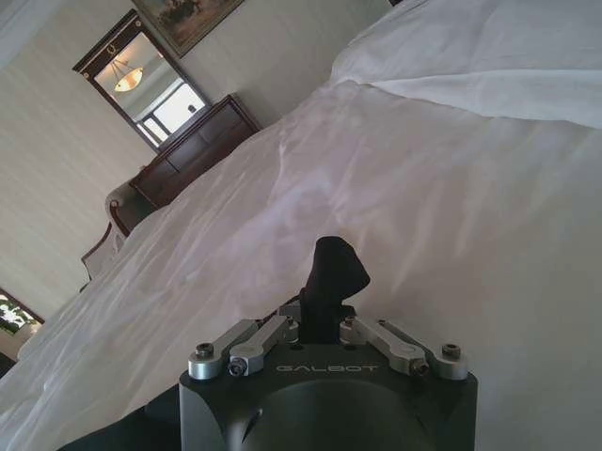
(1) which of the spot at pixel (259, 153) and the spot at pixel (258, 229) does the camera see from farther away
Solution: the spot at pixel (259, 153)
(2) Is it the case that the spot at pixel (27, 70) lies farther from the camera than the spot at pixel (372, 146)? (yes/no)
Solution: yes
(3) Can you tell how far the spot at pixel (88, 53) is from the camera? A rough figure will do.
Solution: 3133 mm
(4) Which one is closer up, the spot at pixel (148, 53) or the spot at pixel (569, 424)?
Solution: the spot at pixel (569, 424)
(5) What is the direct line distance between the spot at pixel (569, 424) and the spot at pixel (258, 229)? A rough figure will do.
Solution: 390 mm
